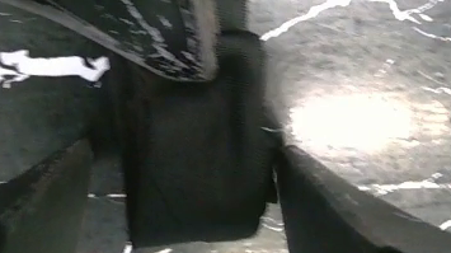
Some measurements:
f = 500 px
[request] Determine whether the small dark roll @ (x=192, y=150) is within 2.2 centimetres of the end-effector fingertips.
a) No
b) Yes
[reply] b
